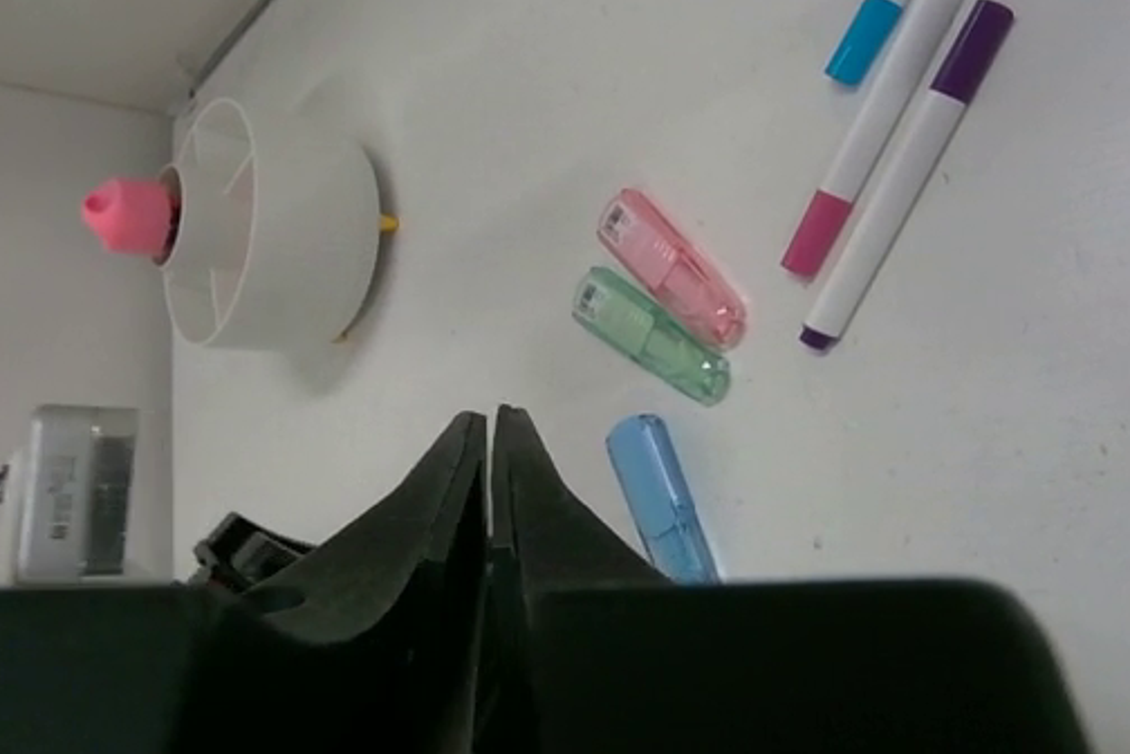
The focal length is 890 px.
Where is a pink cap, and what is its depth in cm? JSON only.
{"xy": [128, 216], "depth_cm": 48.1}
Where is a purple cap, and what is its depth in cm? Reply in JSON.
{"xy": [960, 72], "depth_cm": 27.5}
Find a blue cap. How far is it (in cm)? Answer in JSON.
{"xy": [875, 16], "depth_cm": 29.8}
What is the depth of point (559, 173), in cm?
42.7
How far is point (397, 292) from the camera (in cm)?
53.1
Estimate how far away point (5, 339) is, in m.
0.793
